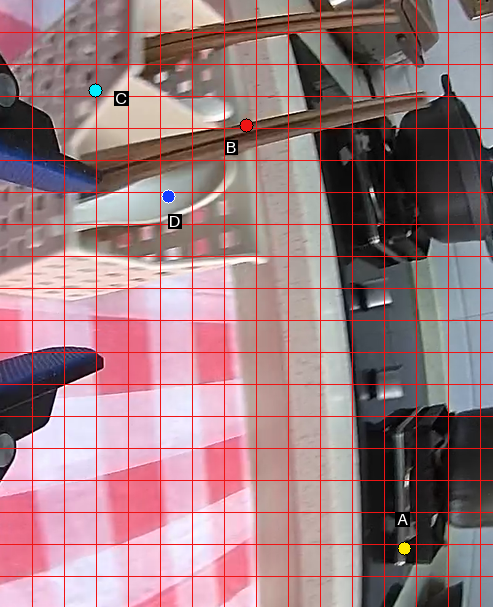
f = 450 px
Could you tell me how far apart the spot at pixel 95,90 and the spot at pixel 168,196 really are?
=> 67 millimeters
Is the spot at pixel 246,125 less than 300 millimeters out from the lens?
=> yes
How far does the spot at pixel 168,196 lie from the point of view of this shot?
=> 218 millimeters
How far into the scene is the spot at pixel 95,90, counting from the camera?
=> 166 millimeters
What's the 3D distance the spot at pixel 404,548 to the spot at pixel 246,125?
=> 594 millimeters
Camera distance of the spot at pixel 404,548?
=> 544 millimeters
